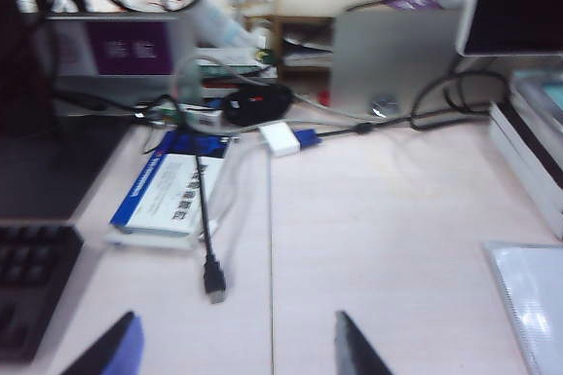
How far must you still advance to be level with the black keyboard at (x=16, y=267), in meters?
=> About 0.239m.
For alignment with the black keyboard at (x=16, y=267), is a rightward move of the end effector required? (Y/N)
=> N.
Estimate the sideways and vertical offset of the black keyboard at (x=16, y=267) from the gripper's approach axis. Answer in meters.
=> 0.236m left, 0.215m down.
